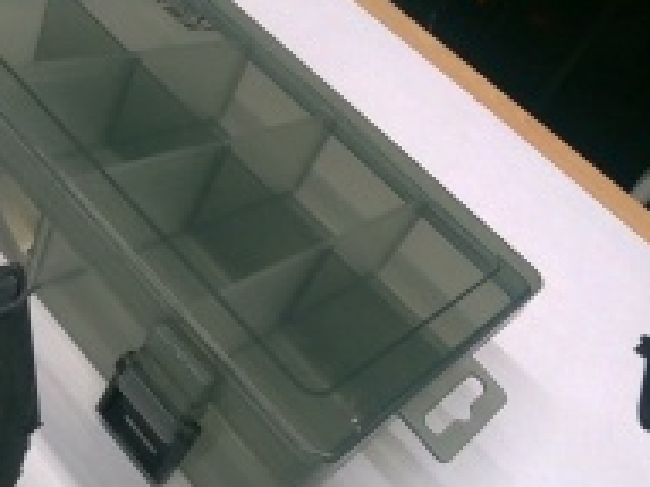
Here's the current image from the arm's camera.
Input: camera to the surface at (307, 318) distance pls
Output: 23.8 centimetres
Input: camera to the surface at (222, 410) distance pls
Output: 16.9 centimetres
Input: camera to the surface at (481, 114) distance pls
Output: 46.4 centimetres
Input: camera to the surface at (28, 90) distance pls
Output: 20.3 centimetres
Input: camera to the surface at (423, 134) distance pls
Output: 40.9 centimetres
Input: camera to the surface at (621, 359) distance pls
Output: 33.6 centimetres
